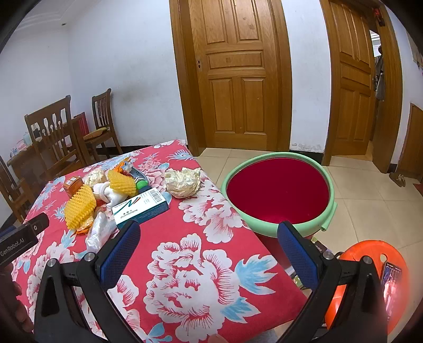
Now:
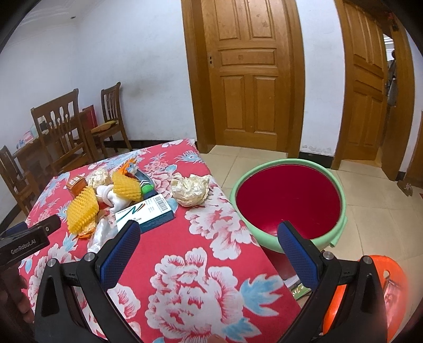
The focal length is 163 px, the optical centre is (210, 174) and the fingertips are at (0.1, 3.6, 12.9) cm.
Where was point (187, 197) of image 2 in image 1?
[180, 188]
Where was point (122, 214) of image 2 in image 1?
[119, 207]
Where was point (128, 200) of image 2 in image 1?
[124, 195]
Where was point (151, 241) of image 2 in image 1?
[147, 230]
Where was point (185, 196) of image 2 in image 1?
[178, 187]
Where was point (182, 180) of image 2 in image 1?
[175, 173]
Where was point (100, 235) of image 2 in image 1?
[98, 227]
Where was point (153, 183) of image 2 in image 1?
[147, 180]
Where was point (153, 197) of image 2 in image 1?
[148, 191]
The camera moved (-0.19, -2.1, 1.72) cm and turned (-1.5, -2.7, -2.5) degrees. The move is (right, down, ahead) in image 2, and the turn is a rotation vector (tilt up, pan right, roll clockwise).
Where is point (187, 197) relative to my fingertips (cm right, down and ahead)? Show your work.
Same point in image 1: (180, 188)
Lens distortion: small
Without the rotation = (180, 188) rotated by (1.5, 2.7, 2.5) degrees = (187, 182)
Shift in y = 182 − 197 = -15 px
Pixels from centre = 182 − 174 = 8 px
Depth = (focal length × move down − pixels from centre × move ahead) ÷ shift = (163 × (-2.1) − 8 × 1.72) ÷ (-15) = (-342.3 − 13.76) ÷ (-15) = -356.06 ÷ (-15) = 23.7 cm
Right of the camera = (x − centre x) × depth ÷ focal length = (187 − 210) × 23.7 ÷ 163 = -3.3 cm
Down from the camera = (y − centre y) × depth ÷ focal length = (197 − 174) × 23.7 ÷ 163 = 3.3 cm
Offset = (right, down, depth) − fingertips = (-3.3, 3.3, 23.7) − (0.1, 3.6, 12.9) = (-3.4, -0.3, 10.8) cm
Between the fingers? no
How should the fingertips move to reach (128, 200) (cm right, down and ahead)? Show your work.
Same point in image 1: (124, 195)
Lens distortion: too large to triangulate
Depth ≈ 25.6 cm
Right of the camera ≈ -14.3 cm
Down from the camera ≈ 4.5 cm
Offset = (right, down, depth) − fingertips = (-14.3, 4.5, 25.6) − (0.1, 3.6, 12.9) = (-14.4, 0.9, 12.7) cm
Between the fingers? no
